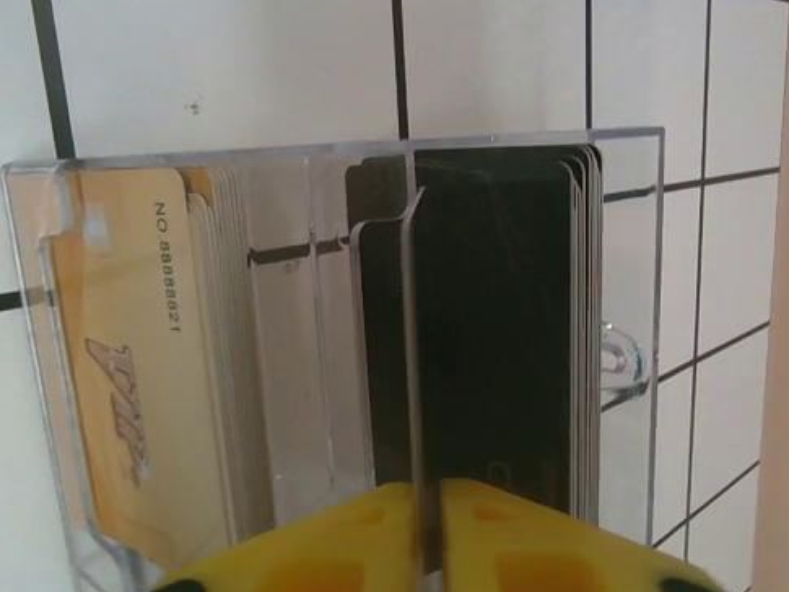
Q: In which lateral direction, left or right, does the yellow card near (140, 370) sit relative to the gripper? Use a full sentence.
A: With respect to the fingers, the yellow card near (140, 370) is located on the left.
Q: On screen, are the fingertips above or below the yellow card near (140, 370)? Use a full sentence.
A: The fingertips appear below the yellow card near (140, 370) in the photo.
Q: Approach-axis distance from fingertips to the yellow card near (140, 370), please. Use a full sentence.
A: Measured along the approach axis, the fingertips are short of the yellow card near (140, 370) by 0.038 metres.
